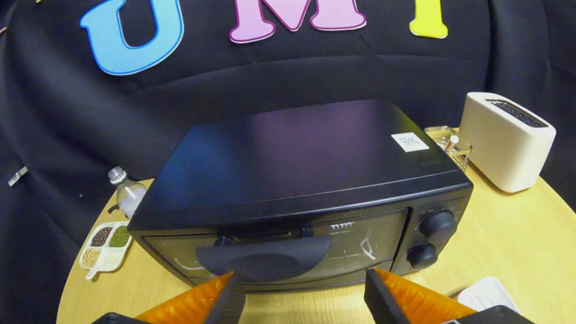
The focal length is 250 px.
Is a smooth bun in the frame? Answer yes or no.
no
